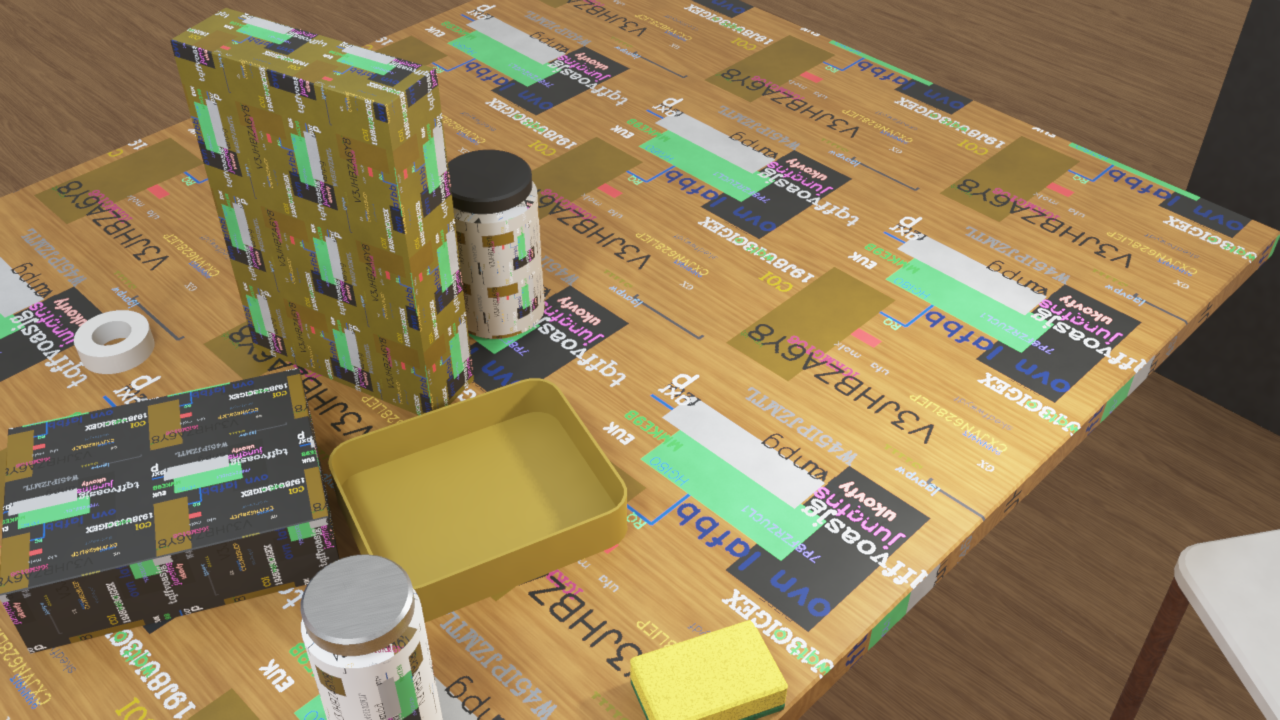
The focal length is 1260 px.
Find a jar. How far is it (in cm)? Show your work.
Location: (497, 242)
Endpoints: (488, 149), (511, 336)
Apparent size = √((511 − 488)² + (336 − 149)²) = 188 px
True size ≈ 15.7 cm
Depth = focal length × true size ÷ apparent size = 1260 × 15.7 ÷ 188 = 105.2 cm
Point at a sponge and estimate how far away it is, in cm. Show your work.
Location: (710, 678)
Endpoints: (641, 705), (774, 662)
Apparent size = √((774 − 641)² + (705 − 662)²) = 140 px
True size ≈ 8.9 cm
Depth = focal length × true size ÷ apparent size = 1260 × 8.9 ÷ 140 = 80.1 cm
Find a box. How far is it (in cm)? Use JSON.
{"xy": [162, 509], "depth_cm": 84.5}
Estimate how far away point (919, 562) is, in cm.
89.2
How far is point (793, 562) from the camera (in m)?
0.892
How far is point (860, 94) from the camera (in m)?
1.374
